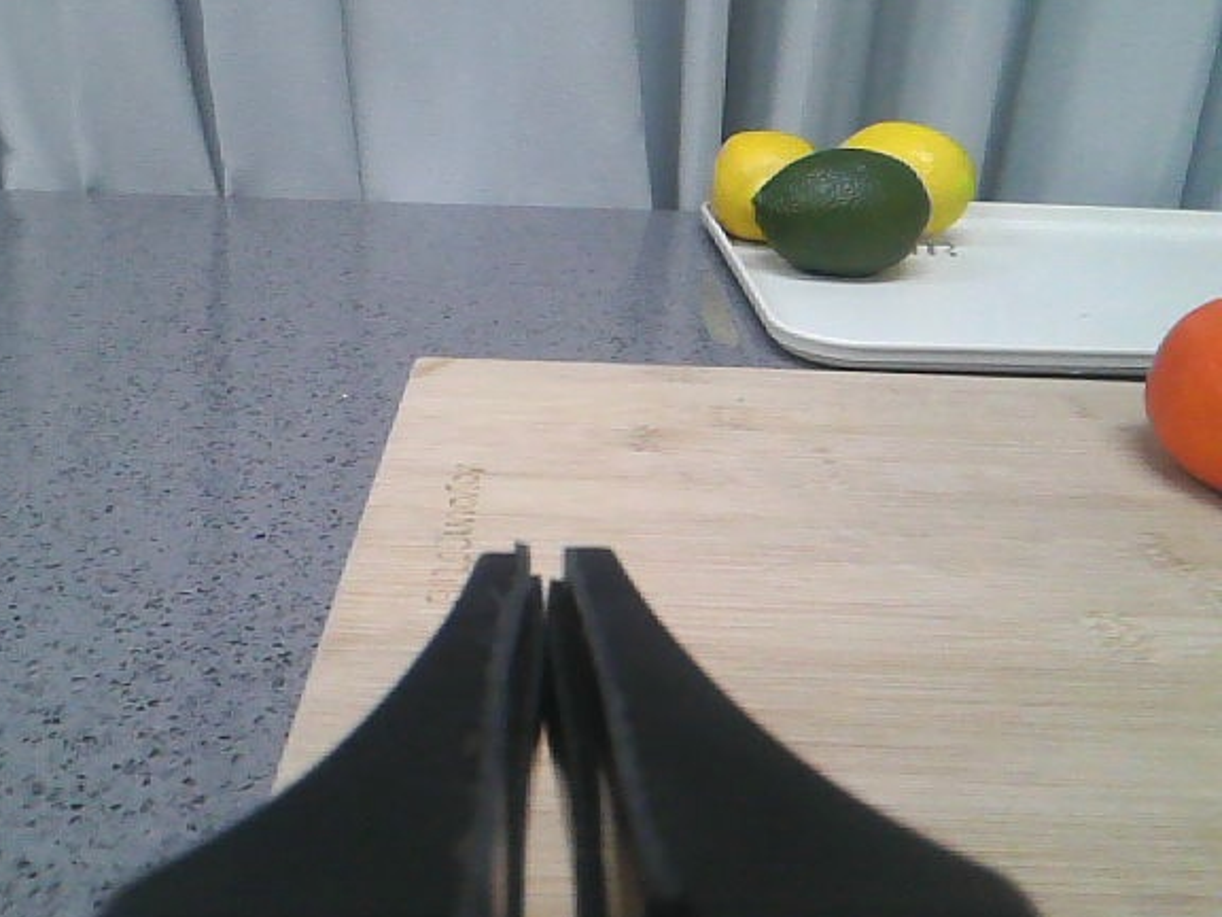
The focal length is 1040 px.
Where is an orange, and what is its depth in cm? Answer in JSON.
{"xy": [1191, 391], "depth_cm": 29.9}
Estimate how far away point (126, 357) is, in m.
0.42
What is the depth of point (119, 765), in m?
0.21
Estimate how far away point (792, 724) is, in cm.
20.8
